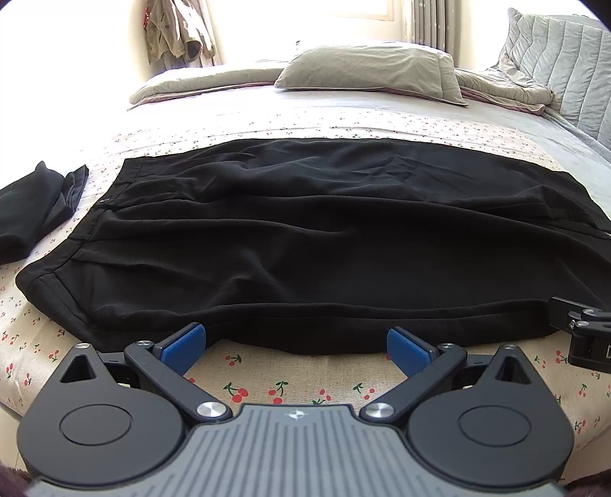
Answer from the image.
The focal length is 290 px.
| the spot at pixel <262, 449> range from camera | 4.8 cm |
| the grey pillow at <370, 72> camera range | 79.5 cm |
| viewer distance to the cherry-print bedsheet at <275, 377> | 18.6 cm |
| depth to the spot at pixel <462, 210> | 26.0 cm |
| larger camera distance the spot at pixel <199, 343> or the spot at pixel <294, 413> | the spot at pixel <199, 343> |
